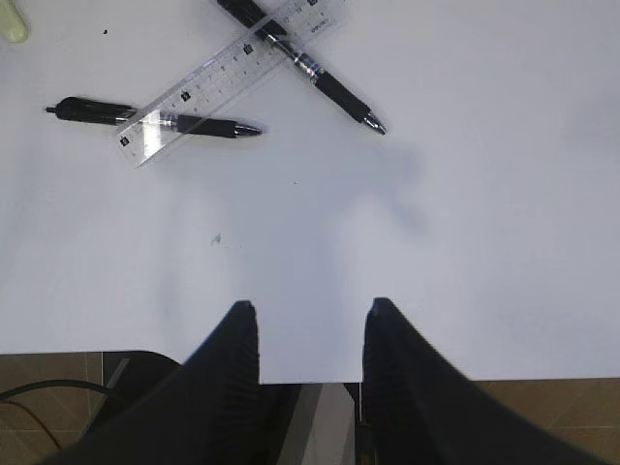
Tell me which way, left or right, the TCP should go for the ruler at (209, 87).
Answer:
Looks like left.
Gripper needs to go left or right to reach the pale yellow pen-shaped knife at (14, 29)?
Answer:
Easy: left.
How far should the hand move laterally to line up with the pen at (74, 108)? Give it in inches.
Answer:
About 5.9 inches to the left.
Find the distance between the pen at (74, 108) and the camera. Give it in inches.
Answer:
12.4 inches or so.
